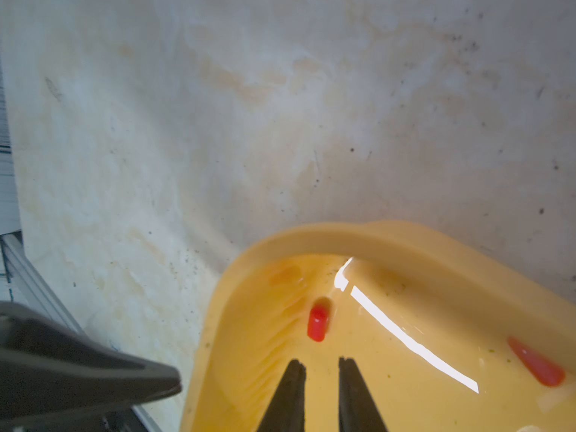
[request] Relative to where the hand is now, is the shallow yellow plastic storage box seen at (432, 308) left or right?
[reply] right
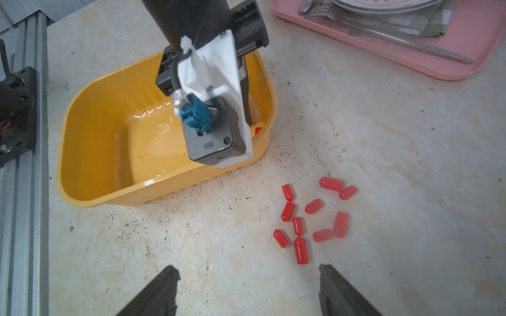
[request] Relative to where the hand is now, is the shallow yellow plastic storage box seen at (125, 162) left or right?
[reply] left
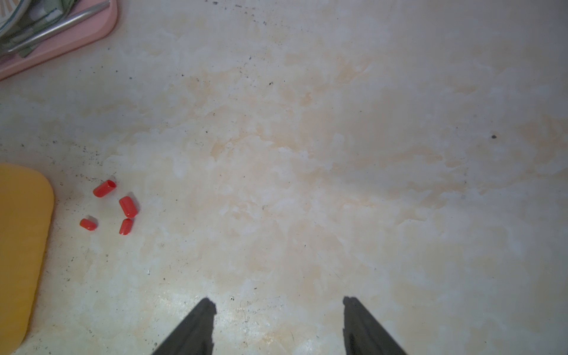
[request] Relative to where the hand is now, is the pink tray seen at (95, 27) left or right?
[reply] left
